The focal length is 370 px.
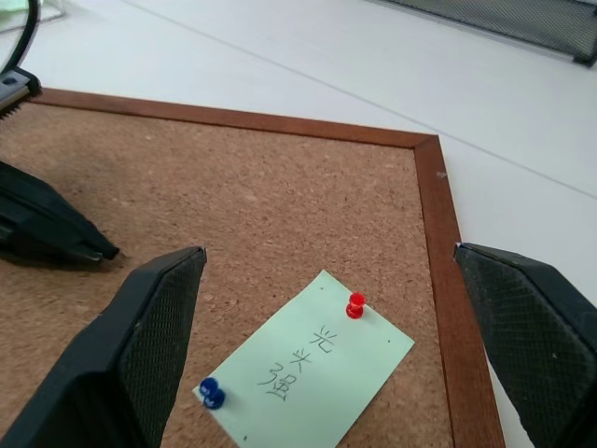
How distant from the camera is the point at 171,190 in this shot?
207 millimetres

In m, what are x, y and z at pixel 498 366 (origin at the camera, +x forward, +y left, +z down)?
(0.083, -0.047, 0.033)

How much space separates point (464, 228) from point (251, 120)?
155 millimetres

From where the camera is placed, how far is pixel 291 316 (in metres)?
0.160

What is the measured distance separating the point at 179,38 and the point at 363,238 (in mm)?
297

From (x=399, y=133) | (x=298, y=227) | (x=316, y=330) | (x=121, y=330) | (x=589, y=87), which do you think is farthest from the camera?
(x=589, y=87)

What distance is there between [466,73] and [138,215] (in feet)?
1.100

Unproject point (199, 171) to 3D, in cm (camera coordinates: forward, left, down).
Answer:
(21.9, 5.7, -3.2)

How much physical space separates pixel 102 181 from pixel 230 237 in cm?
8.6

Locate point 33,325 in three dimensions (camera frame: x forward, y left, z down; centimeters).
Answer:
(15.1, 10.9, 4.2)

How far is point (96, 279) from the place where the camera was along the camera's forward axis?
16.7 cm

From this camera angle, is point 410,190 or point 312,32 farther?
point 312,32

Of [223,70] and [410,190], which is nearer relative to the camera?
[410,190]

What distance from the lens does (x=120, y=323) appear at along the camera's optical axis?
0.064 m

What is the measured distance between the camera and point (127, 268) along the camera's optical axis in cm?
17.1

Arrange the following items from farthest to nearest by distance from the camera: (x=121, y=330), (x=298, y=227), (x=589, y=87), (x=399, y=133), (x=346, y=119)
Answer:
(x=589, y=87) → (x=346, y=119) → (x=399, y=133) → (x=298, y=227) → (x=121, y=330)

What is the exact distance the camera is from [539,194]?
9.56 inches

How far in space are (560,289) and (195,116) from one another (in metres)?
0.237

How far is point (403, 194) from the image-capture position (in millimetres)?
216

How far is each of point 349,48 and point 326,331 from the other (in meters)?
0.321

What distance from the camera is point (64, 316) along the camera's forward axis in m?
0.154

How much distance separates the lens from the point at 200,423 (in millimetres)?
131

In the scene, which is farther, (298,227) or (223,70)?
(223,70)
